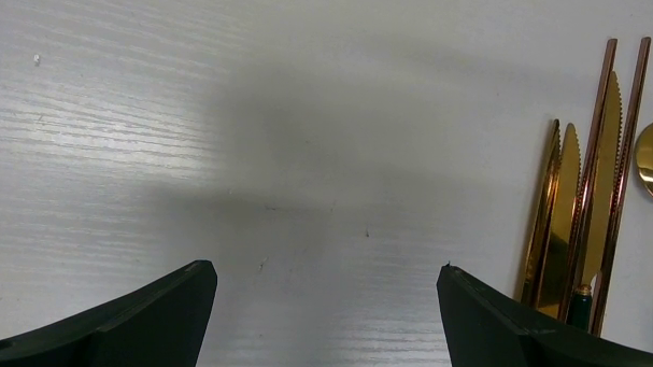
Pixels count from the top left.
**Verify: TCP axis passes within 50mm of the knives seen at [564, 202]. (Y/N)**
N.

